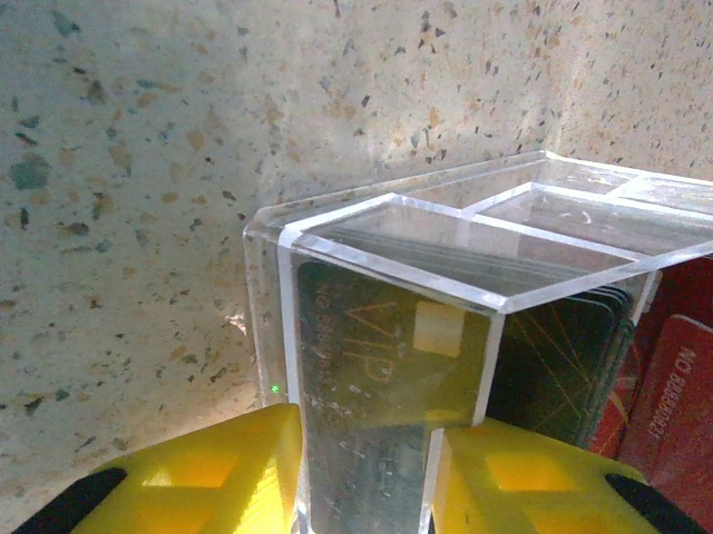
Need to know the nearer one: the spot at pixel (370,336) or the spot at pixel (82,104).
spot at pixel (82,104)
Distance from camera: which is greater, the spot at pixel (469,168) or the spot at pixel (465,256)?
spot at pixel (469,168)
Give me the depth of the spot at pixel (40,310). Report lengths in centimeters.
6.7
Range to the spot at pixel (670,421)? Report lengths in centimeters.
9.8
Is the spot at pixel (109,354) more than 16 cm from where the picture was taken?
no
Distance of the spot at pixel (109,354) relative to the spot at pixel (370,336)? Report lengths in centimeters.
4.7
